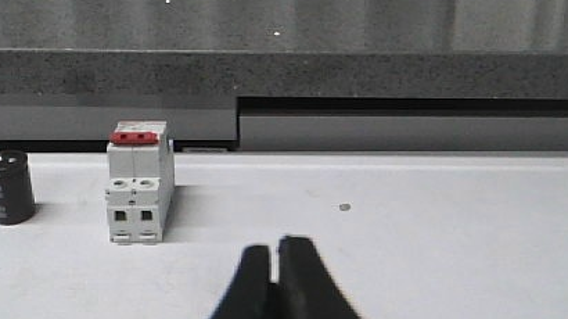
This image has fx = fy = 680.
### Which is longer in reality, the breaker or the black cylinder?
the breaker

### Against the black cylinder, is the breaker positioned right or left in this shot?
right

